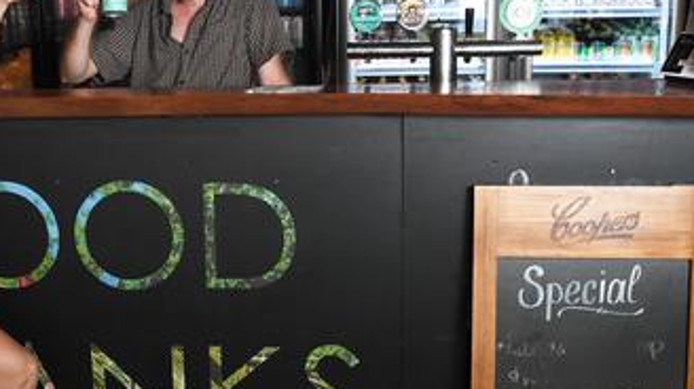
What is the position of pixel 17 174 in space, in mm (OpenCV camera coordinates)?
(-781, -48, 2489)

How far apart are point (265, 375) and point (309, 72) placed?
2.76 metres

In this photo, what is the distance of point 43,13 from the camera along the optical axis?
5346 millimetres

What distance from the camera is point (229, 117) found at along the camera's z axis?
2.42 meters

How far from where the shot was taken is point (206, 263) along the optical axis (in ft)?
8.14

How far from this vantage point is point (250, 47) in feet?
10.9

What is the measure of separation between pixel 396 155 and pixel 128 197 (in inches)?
24.9

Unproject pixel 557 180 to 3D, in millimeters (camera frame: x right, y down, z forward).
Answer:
(464, -30, 2403)

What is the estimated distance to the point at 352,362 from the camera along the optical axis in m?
2.50

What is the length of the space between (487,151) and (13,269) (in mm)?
1153

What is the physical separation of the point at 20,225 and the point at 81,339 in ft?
1.02

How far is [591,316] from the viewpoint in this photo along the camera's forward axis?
2.39 metres

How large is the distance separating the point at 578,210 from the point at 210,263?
839mm

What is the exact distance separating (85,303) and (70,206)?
238 mm

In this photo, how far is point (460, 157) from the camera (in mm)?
2412

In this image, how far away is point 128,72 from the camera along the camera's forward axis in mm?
3464

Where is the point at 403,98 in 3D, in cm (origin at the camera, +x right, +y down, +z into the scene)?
(12, -21, 236)

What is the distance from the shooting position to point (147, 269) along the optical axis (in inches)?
98.2
